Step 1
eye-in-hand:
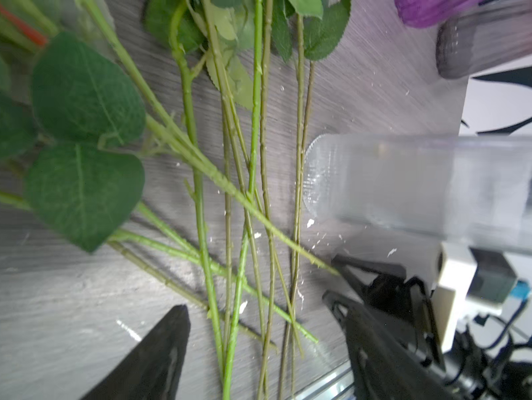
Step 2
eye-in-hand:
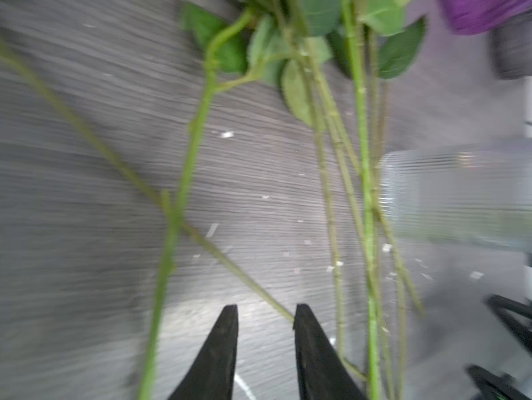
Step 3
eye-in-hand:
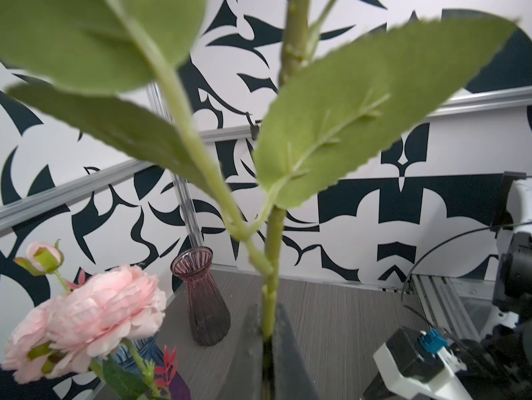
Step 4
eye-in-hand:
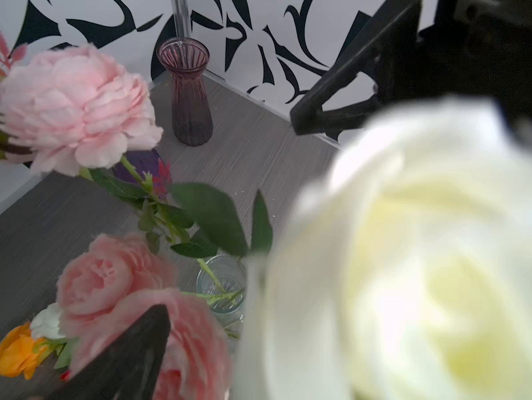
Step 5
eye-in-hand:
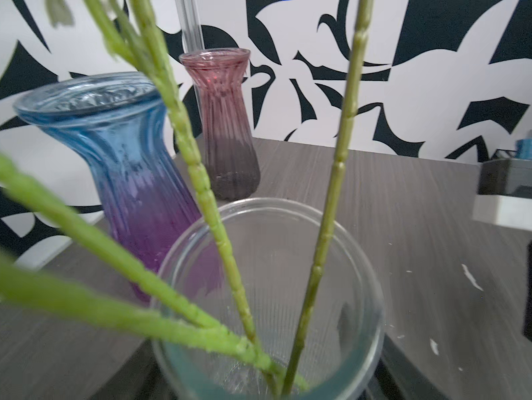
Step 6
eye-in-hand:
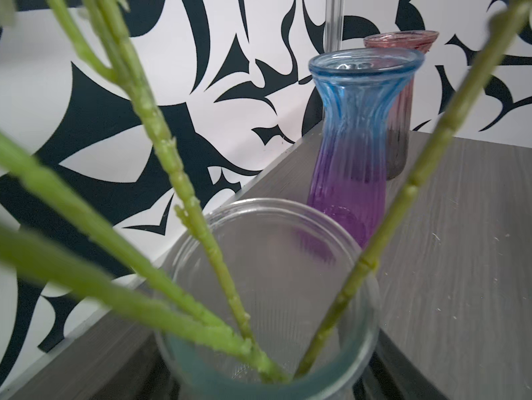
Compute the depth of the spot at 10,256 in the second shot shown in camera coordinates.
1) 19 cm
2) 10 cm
2
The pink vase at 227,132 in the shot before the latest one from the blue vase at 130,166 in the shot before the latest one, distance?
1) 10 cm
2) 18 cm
2
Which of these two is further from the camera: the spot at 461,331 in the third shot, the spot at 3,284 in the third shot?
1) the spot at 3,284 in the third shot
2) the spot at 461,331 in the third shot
2
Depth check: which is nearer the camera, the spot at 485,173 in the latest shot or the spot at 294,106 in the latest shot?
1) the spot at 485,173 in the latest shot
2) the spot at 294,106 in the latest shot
1
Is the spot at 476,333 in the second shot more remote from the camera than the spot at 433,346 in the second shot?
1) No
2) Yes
2
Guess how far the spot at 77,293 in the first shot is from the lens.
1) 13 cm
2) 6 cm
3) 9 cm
1
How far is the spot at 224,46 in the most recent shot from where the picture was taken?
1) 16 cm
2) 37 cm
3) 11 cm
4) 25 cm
2
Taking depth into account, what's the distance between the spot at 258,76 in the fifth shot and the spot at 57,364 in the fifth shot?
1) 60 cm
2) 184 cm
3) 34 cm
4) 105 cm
1
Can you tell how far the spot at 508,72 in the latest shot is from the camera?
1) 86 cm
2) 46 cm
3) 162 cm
2
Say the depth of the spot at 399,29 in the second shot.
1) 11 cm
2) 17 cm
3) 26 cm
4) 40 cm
2
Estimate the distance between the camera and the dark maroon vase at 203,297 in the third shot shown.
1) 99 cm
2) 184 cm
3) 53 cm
3
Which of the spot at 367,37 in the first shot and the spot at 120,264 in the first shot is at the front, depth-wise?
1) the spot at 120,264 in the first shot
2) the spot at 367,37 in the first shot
1
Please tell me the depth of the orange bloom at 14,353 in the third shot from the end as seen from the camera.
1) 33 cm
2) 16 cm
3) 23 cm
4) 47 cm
1
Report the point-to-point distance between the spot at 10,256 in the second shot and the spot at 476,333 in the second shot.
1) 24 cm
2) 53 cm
2
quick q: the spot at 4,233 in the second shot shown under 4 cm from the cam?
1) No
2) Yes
1
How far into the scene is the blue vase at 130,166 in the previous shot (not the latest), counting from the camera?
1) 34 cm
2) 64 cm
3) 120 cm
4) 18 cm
4
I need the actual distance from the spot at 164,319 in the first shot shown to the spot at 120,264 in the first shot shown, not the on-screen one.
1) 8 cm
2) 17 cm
1
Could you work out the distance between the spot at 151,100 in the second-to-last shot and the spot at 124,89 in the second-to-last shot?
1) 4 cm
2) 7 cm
1
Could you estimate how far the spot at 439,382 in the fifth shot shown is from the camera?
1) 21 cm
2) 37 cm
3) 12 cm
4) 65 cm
1
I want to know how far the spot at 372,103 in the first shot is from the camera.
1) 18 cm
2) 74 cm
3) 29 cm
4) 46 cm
3
